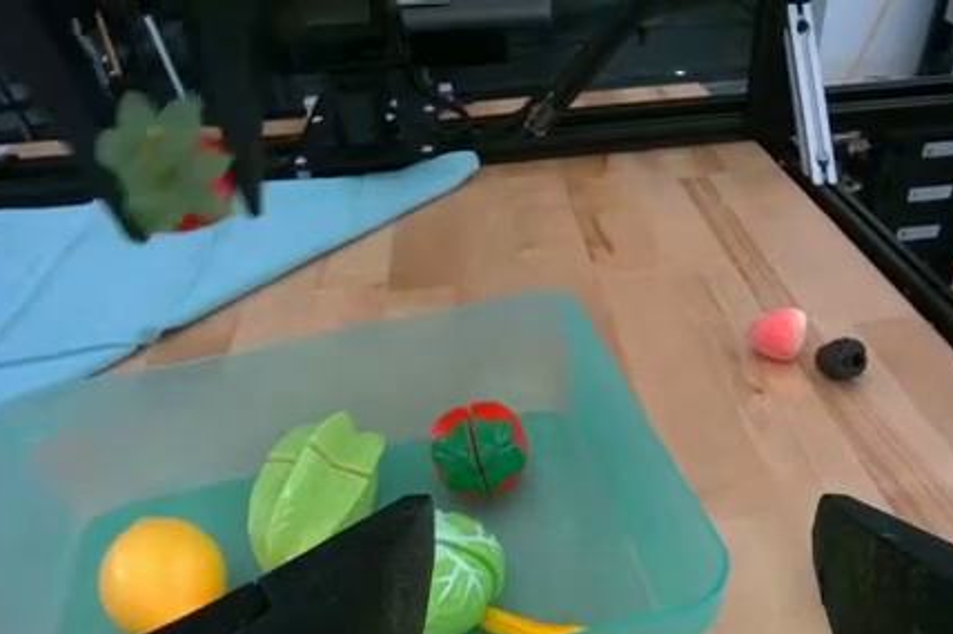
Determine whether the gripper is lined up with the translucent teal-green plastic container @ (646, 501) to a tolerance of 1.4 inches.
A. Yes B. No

B

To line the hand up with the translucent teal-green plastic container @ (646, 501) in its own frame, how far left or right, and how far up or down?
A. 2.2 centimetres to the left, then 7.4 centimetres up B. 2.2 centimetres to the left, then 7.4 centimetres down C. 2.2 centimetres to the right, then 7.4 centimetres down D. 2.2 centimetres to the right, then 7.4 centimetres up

C

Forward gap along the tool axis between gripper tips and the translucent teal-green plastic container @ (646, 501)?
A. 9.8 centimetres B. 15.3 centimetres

B

